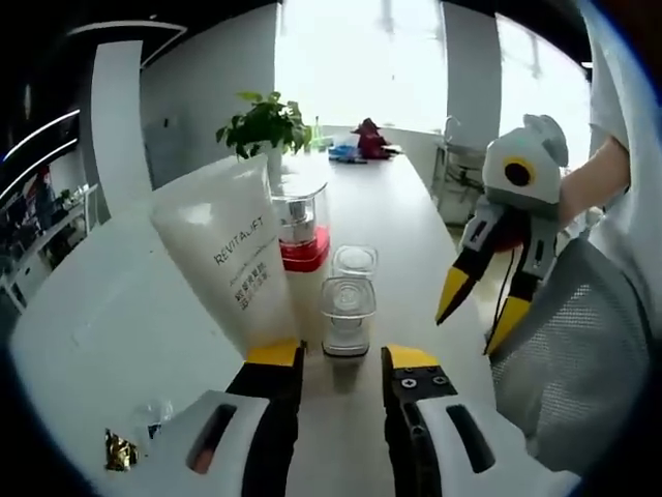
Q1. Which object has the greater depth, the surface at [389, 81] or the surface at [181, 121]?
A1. surface at [181, 121]

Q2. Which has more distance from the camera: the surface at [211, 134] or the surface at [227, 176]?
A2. surface at [211, 134]

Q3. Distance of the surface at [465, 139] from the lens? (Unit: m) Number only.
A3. 1.77

